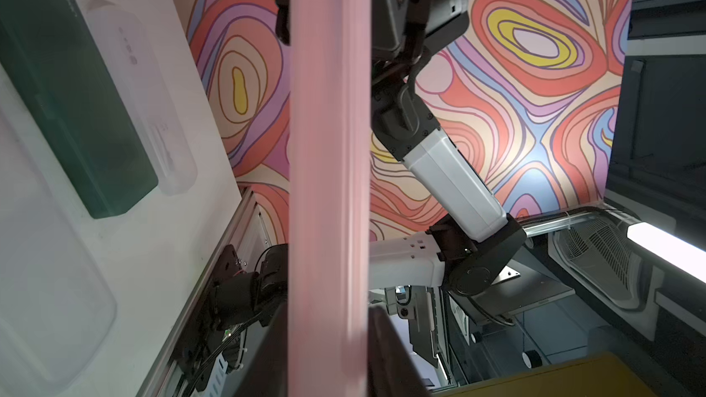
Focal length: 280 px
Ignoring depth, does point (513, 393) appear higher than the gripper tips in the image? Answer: no
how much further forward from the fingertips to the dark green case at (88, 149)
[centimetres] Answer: 19.2
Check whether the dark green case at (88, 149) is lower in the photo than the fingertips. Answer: no
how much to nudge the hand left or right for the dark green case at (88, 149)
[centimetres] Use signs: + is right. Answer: -24.7
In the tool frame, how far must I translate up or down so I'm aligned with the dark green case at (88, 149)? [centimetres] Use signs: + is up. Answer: -2.6
